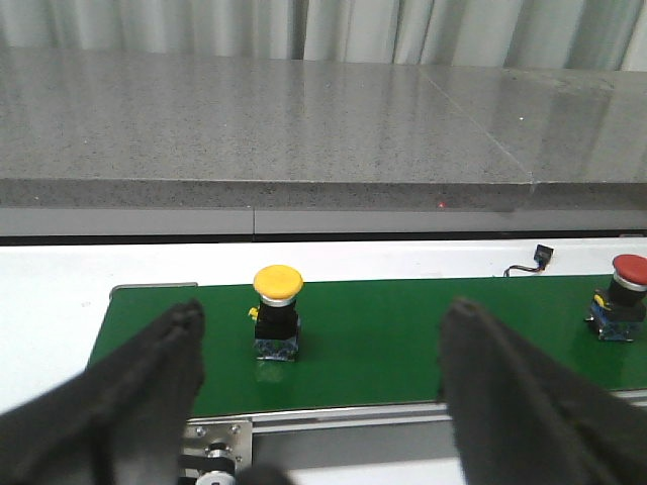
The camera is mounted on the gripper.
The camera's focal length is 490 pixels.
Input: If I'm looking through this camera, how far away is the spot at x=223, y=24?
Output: 115.3 centimeters
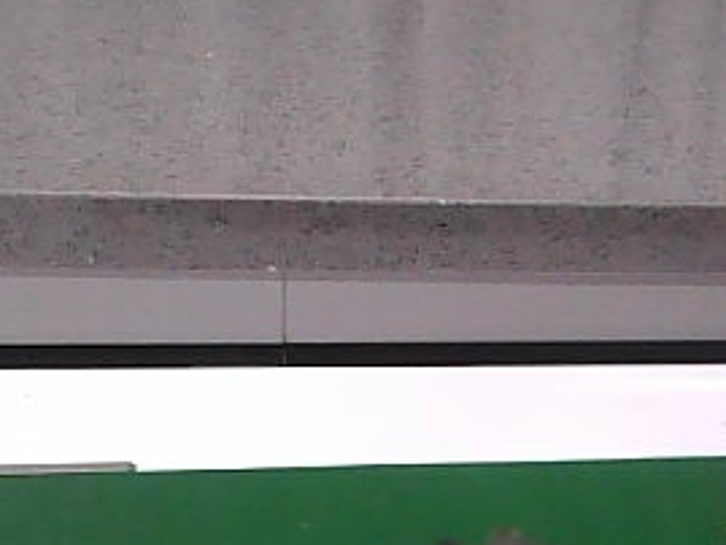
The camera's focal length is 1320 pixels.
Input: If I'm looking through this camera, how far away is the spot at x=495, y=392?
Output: 65.4 centimeters
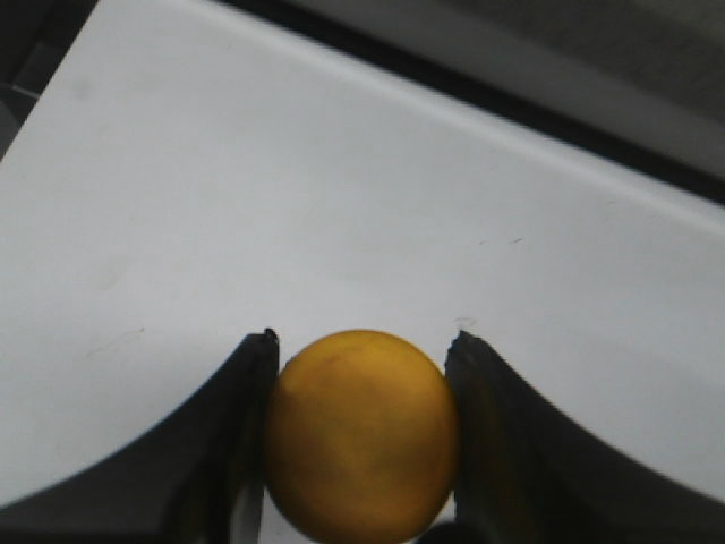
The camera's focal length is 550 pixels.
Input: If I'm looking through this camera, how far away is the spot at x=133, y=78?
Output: 27.7 centimeters
